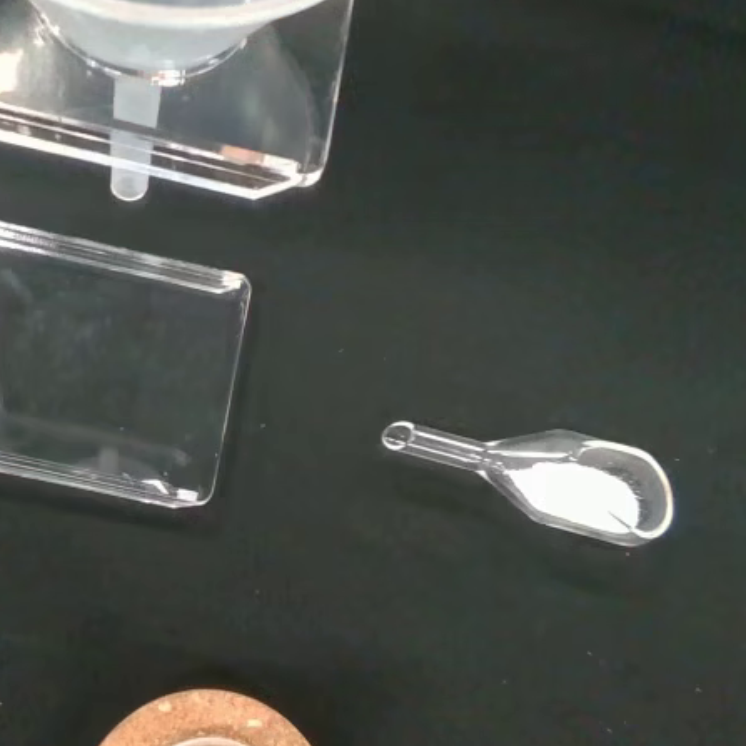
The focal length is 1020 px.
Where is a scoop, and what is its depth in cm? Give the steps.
Location: (586, 486)
Endpoints: (384, 430), (672, 509)
Apparent size = sqrt((672 - 384)^2 + (509 - 430)^2) = 299 px
Real size: about 10.6 cm
Depth = focal length * real size / apparent size = 1020 * 10.6 / 299 = 36.2 cm
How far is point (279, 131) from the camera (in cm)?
20.7
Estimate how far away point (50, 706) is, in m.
0.329
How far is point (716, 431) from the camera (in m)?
0.405
